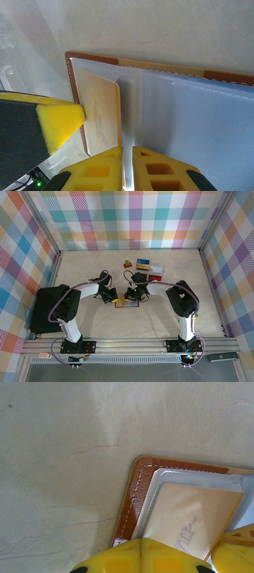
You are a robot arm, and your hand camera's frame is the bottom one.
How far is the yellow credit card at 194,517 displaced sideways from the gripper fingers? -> 3.0 centimetres to the right.
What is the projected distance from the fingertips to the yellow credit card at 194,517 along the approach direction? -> 1.1 centimetres.
